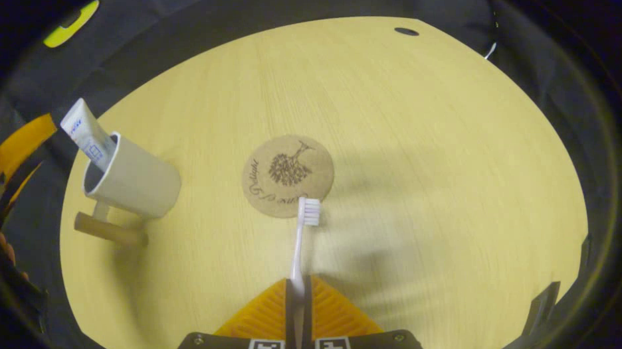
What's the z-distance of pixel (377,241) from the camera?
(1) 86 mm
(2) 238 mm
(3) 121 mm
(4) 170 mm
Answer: (4)
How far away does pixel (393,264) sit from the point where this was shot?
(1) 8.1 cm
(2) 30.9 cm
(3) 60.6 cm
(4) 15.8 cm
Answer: (4)
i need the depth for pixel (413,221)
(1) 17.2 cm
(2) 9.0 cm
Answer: (1)
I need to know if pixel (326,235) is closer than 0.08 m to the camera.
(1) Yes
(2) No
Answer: (2)
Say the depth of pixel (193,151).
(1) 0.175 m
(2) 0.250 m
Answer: (2)
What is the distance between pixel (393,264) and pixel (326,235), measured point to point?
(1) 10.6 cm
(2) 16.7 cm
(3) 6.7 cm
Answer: (3)
